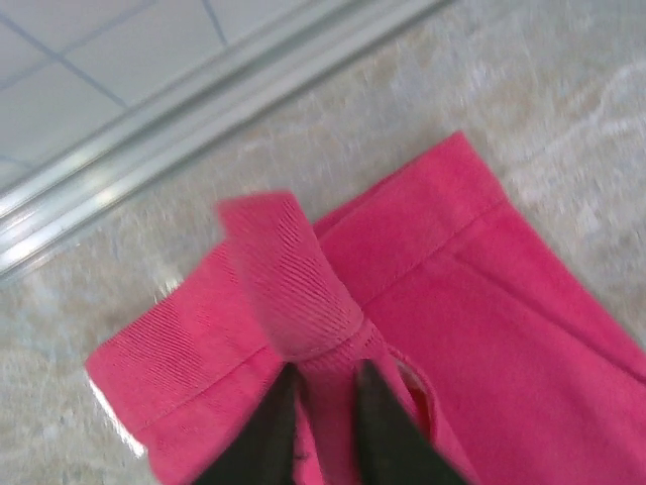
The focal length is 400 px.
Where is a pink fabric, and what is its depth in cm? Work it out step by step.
Pixel: (532, 378)
Edges: (152, 309), (602, 309)
Span in the image = 602 - 152 = 450 px
Real span: about 22.5 cm
Distance = focal length * real span / span in the image = 400 * 22.5 / 450 = 20.0 cm
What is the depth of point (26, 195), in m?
0.20
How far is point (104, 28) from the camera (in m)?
0.16
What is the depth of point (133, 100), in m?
0.20
